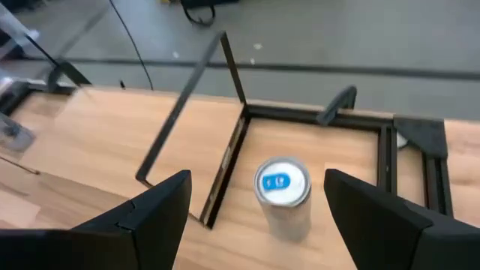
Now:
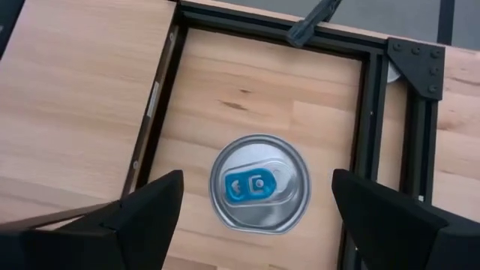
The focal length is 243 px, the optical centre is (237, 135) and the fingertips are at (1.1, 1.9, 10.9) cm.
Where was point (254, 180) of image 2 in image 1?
[279, 178]
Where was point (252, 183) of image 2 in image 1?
[277, 180]
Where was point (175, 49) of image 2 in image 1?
[242, 131]
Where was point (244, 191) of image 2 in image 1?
[273, 184]
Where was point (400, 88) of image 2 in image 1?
[415, 152]
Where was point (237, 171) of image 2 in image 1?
[272, 174]
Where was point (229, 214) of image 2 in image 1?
[264, 197]
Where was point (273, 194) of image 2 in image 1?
[289, 186]
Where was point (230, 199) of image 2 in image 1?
[265, 188]
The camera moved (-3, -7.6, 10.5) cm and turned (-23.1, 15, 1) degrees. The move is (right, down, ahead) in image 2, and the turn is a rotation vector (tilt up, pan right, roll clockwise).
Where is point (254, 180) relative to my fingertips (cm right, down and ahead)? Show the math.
In image 1: (279, 178)
Lens distortion: small
Without the rotation = (279, 178) rotated by (23.1, -15, -1) degrees = (214, 78)
Disparity in y = 78 − 180 = -102 px
Pixels from centre = 78 − 135 = -57 px
Depth = (focal length × move down − pixels from centre × move ahead) ÷ disparity = (243 × (-7.6) − (-57) × 10.5) ÷ (-102) = (-1846.8 − (-598.5)) ÷ (-102) = -1248.3 ÷ (-102) = 12.2 cm
Right of the camera = (x − centre x) × depth ÷ focal length = (254 − 237) × 12.2 ÷ 243 = 0.9 cm
Down from the camera = (y − centre y) × depth ÷ focal length = (180 − 135) × 12.2 ÷ 243 = 2.3 cm
From the fingertips = (right, down, depth) − fingertips = (0.9, 2.3, 12.2) − (1.1, 1.9, 10.9) = (-0.2, 0.4, 1.3) cm
Between the fingers? maybe
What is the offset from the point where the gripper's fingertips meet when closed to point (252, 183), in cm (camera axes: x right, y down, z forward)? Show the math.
In image 1: (277, 180)
Lens distortion: small
Without the rotation = (277, 180) rotated by (23.1, -15, -1) degrees = (212, 80)
Disparity in y = 80 − 183 = -103 px
Pixels from centre = 80 − 135 = -55 px
Depth = (focal length × move down − pixels from centre × move ahead) ÷ disparity = (243 × (-7.6) − (-55) × 10.5) ÷ (-103) = (-1846.8 − (-577.5)) ÷ (-103) = -1269.3 ÷ (-103) = 12.3 cm
Right of the camera = (x − centre x) × depth ÷ focal length = (252 − 237) × 12.3 ÷ 243 = 0.8 cm
Down from the camera = (y − centre y) × depth ÷ focal length = (183 − 135) × 12.3 ÷ 243 = 2.4 cm
From the fingertips = (right, down, depth) − fingertips = (0.8, 2.4, 12.3) − (1.1, 1.9, 10.9) = (-0.3, 0.5, 1.4) cm
Between the fingers? maybe
